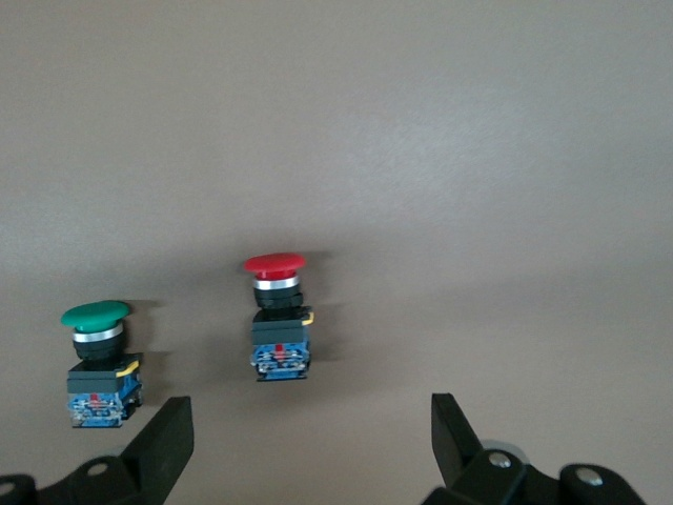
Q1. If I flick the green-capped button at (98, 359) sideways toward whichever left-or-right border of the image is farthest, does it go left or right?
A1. Right

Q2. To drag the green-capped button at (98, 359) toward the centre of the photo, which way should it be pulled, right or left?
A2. Right

